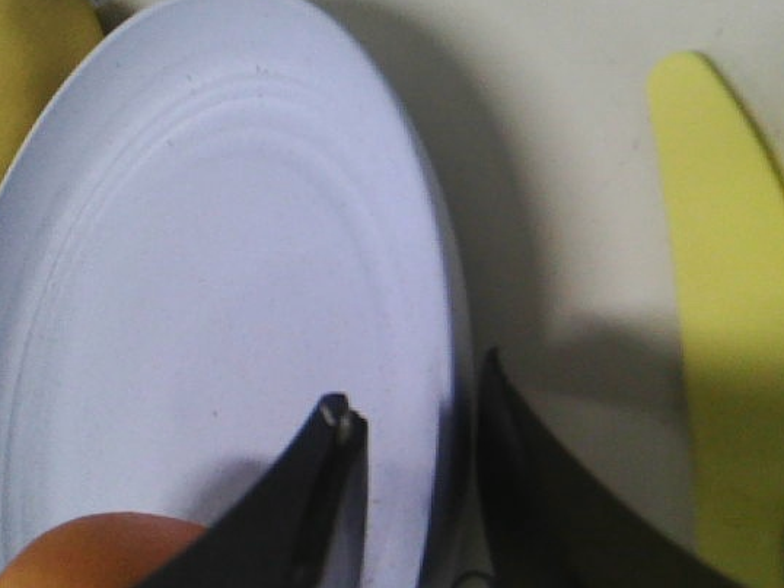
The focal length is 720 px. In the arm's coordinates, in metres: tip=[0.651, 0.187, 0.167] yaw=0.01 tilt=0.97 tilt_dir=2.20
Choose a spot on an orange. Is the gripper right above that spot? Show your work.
Orange: pixel (89, 558)
Going straight down, the gripper lands at: (514, 454)
Gap right in the image ~ -0.060 m
Gap up in the image ~ -0.016 m
Image right, in the arm's axes = (cos(yaw), sin(yaw)) = (cos(0.01), sin(0.01)) = (1.000, 0.010)
Image up, in the arm's axes = (-sin(yaw), cos(yaw)) = (-0.010, 1.000)
Move = gap right * image right + gap up * image up = -0.060 * (1.000, 0.010) + (-0.016) * (-0.010, 1.000) = (-0.060, -0.017) m
Target = tip + move = (0.651, 0.187) + (-0.060, -0.017) = (0.591, 0.170) m
Distance to move = sqrt((-0.060)**2 + (-0.017)**2) = 0.062 m
Lined up (within 0.02 m)? 0.062 >= 0.02, so no
